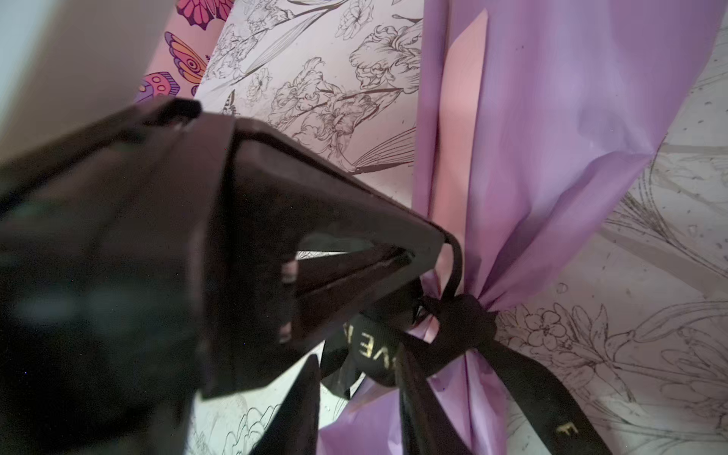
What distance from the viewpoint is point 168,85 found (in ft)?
1.747

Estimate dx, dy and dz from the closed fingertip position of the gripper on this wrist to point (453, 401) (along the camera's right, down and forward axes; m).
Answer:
(0.051, 0.037, 0.038)

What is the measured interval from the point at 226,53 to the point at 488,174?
55.5 centimetres

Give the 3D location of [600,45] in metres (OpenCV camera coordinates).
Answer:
(0.106, -0.072, 0.112)

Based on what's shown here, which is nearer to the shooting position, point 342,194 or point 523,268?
point 342,194

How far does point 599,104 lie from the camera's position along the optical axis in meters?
0.117

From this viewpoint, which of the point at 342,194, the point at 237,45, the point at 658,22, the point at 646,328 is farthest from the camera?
the point at 237,45

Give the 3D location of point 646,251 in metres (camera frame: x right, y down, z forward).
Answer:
(0.168, 0.017, 0.148)

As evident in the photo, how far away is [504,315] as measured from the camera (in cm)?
17.3

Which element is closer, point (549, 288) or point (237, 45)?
point (549, 288)

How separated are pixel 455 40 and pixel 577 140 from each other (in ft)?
0.274

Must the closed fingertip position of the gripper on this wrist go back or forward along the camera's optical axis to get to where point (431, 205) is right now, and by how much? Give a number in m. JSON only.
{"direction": "forward", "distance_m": 0.066}

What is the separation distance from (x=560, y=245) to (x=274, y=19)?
0.510m

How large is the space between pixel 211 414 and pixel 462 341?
0.973 ft

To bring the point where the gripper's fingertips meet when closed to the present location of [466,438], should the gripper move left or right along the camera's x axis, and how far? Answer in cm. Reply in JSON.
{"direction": "right", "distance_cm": 5.5}

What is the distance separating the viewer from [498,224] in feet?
0.439

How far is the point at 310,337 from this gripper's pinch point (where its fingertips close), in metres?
0.027

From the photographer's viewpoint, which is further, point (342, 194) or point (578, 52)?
point (578, 52)

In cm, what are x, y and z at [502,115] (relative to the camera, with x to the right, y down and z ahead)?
(7.1, -4.8, 12.5)

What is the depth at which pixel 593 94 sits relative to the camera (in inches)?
4.59

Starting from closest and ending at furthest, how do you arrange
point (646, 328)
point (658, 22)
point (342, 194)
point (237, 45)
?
point (342, 194), point (658, 22), point (646, 328), point (237, 45)

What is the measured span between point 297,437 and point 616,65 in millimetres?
177

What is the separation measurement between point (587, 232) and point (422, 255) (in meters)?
0.098

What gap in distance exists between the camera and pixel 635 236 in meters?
0.152

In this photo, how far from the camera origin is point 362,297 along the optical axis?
0.089 m

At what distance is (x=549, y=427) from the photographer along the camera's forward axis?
12.8 centimetres

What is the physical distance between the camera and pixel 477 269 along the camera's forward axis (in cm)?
13.7
